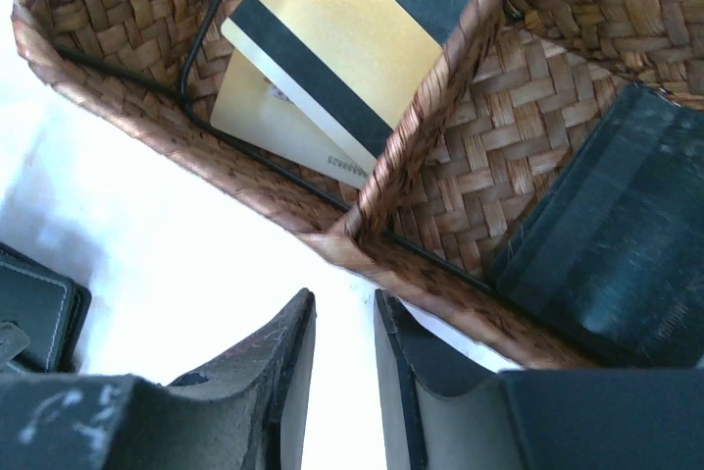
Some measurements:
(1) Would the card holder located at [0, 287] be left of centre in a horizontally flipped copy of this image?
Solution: No
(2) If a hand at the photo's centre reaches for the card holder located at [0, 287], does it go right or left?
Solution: Left
